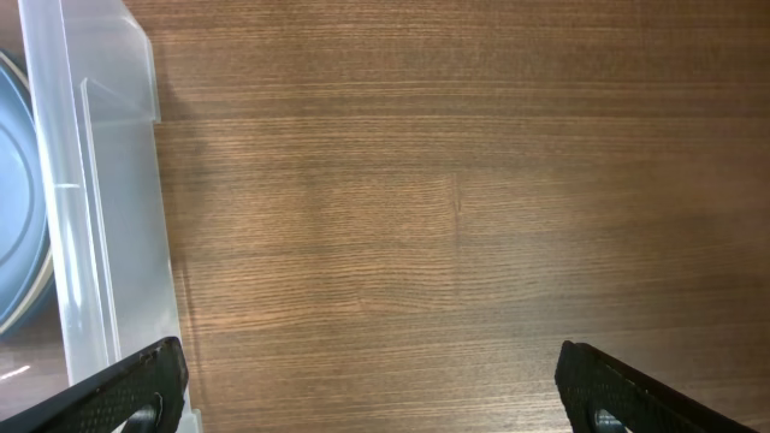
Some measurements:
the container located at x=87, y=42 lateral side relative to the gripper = Left
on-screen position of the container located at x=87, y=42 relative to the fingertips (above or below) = Above
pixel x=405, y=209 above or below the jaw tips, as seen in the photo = Above
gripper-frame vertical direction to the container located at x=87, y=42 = Up
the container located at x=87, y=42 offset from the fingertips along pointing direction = 10.9 centimeters
